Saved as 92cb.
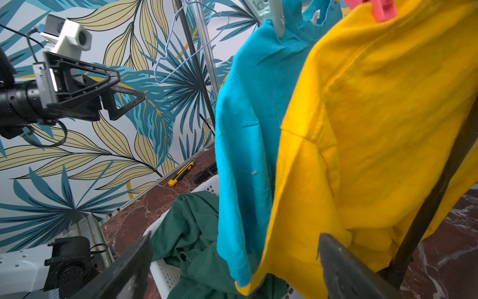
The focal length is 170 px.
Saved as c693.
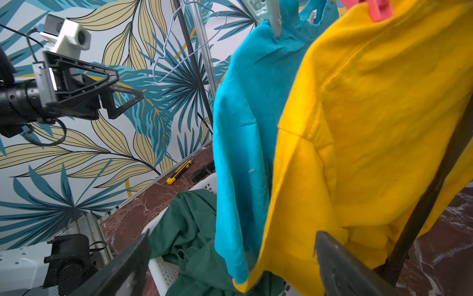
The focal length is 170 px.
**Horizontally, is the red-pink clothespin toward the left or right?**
Right.

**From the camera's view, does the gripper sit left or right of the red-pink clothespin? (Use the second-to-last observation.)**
Left.

